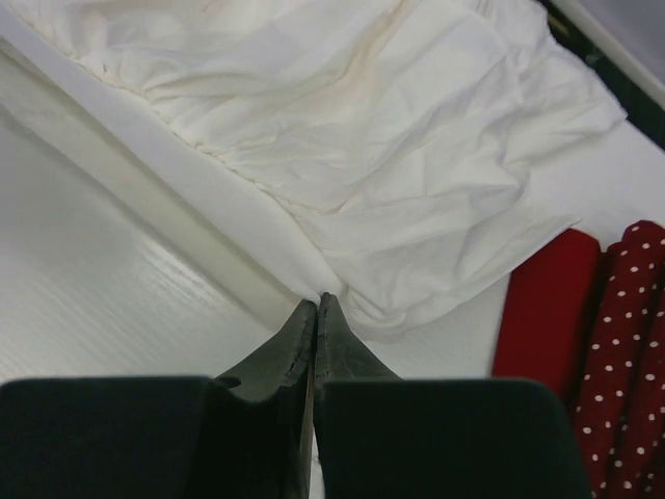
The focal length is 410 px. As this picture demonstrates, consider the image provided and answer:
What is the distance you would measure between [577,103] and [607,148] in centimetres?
4.2

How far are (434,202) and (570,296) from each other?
4.21 inches

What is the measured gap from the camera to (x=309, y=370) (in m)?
0.086

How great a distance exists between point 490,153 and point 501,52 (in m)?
0.064

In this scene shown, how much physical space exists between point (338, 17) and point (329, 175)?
0.098 m

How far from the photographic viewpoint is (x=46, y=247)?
8.39 inches

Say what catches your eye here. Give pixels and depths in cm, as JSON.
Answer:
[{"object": "white skirt", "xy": [343, 125], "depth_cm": 21.9}]

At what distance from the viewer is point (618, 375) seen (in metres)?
0.212

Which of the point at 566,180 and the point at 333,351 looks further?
the point at 566,180

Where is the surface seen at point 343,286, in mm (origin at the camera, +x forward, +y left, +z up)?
(191, -4, -16)

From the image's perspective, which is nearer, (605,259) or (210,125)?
(210,125)

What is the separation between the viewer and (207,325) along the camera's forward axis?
0.725 ft

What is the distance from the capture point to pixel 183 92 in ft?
0.625

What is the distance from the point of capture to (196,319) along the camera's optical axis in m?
0.221

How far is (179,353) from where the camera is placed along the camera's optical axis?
215 mm

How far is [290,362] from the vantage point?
87 millimetres

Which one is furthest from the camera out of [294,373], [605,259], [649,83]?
[649,83]

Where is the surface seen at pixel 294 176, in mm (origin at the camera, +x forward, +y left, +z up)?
(199, 19, 37)
